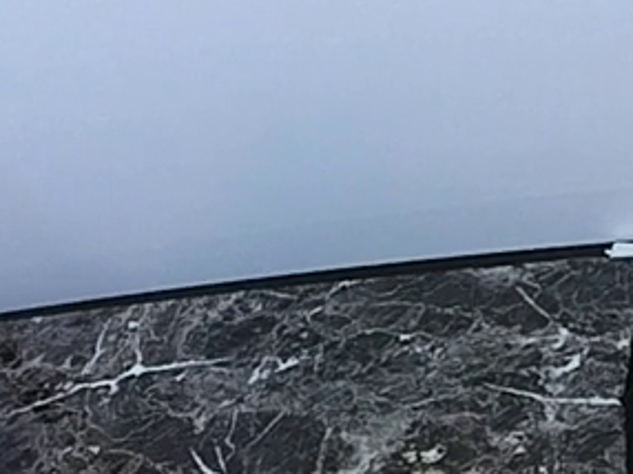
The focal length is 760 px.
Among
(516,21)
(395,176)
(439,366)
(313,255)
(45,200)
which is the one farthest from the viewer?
(45,200)

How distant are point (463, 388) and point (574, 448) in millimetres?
93

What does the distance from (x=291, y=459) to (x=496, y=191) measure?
0.817ft

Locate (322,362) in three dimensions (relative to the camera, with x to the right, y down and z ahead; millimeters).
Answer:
(4, 94, 566)

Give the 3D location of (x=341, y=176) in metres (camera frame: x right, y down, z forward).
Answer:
(0.020, -0.048, 0.600)

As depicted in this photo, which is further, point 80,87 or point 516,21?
point 80,87

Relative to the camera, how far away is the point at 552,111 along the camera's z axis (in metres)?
0.503

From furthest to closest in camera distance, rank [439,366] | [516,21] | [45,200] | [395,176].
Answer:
[45,200]
[395,176]
[439,366]
[516,21]

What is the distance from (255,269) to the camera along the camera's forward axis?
69.9 cm

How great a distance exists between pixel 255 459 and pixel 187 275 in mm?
260

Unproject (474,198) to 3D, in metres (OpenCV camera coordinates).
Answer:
(0.120, -0.030, 0.572)

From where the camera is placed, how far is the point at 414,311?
56.6cm

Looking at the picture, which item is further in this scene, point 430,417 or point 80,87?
point 80,87

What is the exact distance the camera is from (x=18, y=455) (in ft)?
2.112

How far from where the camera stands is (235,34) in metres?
0.543

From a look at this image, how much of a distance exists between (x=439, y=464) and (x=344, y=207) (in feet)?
0.790

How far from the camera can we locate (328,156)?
0.590 m

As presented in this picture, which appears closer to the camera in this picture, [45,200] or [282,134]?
[282,134]

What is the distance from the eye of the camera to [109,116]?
632mm

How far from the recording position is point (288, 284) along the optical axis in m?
0.660

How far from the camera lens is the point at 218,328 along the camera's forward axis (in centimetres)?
65.4

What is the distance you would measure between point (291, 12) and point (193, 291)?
0.997 feet

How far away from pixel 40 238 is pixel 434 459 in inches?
19.79
